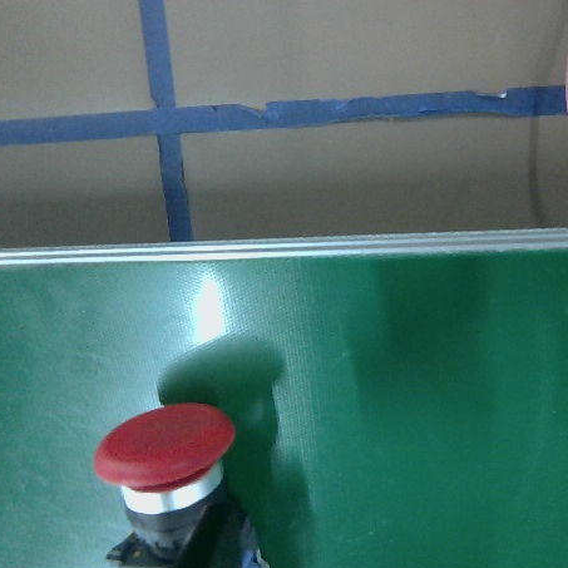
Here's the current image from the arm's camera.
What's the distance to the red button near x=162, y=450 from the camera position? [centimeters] Roughly 16.7 cm.
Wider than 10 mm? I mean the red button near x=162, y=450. Yep.
